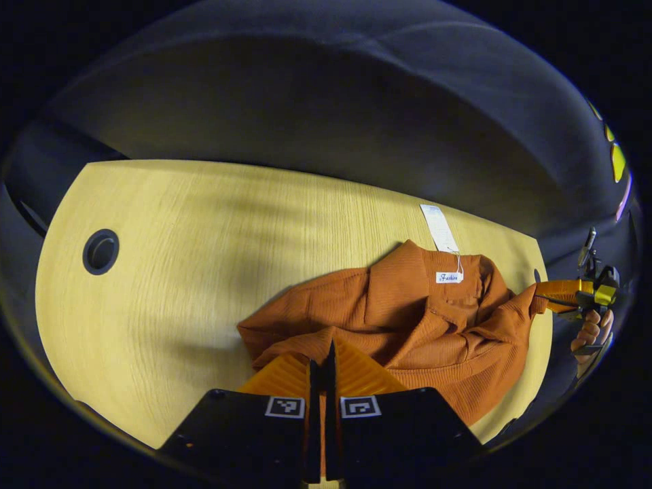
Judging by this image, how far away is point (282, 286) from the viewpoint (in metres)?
0.187

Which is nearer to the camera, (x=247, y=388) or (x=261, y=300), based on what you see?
(x=247, y=388)

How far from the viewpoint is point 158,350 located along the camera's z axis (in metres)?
0.130

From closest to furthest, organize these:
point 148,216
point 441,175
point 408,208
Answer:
1. point 148,216
2. point 441,175
3. point 408,208

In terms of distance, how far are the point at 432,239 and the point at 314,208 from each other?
0.161 m

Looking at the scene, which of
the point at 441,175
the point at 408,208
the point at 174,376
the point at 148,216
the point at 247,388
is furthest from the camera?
the point at 408,208

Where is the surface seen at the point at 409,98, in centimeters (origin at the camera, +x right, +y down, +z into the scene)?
(6.0, -11.9, 11.3)

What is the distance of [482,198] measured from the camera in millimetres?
258

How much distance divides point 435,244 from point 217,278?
0.257 metres

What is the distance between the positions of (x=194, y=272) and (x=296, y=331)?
107 millimetres

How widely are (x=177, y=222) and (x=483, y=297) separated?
15.31 inches

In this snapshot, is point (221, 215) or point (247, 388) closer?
point (247, 388)

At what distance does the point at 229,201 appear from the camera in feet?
0.650

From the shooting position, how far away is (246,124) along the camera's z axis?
15.3cm

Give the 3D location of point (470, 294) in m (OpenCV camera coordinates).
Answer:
(0.194, 0.075, 0.239)

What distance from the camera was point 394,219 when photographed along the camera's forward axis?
0.251m

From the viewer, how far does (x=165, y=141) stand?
0.155 m

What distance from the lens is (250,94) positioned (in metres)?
0.117

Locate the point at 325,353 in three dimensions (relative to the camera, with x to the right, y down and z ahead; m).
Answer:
(0.000, 0.072, 0.113)

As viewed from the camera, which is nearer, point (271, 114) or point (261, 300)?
point (271, 114)

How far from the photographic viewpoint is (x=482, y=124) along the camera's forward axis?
0.391ft

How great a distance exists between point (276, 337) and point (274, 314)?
23 mm

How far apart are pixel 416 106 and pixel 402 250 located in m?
0.163
